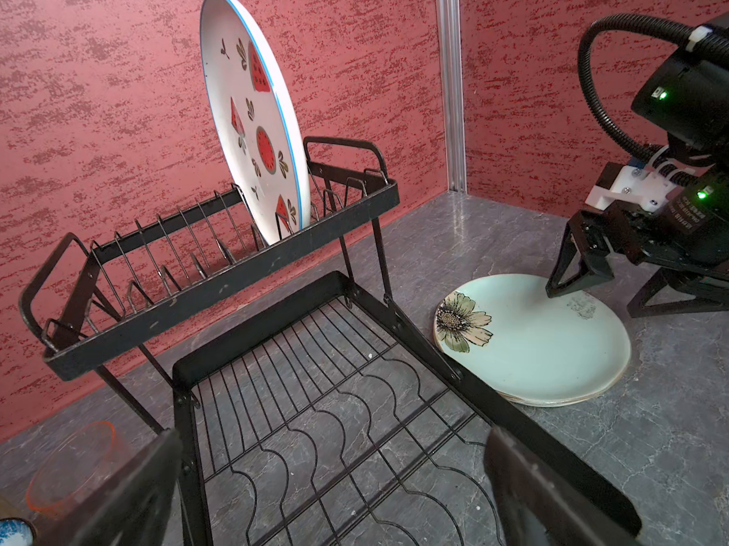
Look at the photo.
Point to the white watermelon plate. Don't guess: give "skip" if it isn't shown.
(253, 123)

Estimate the left/right move needed to align the gripper with the pale green flower plate at (532, 341). Round it. Don't guess: give "skip" if it isn't shown.
right by 25 cm

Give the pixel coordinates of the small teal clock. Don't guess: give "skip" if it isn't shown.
skip

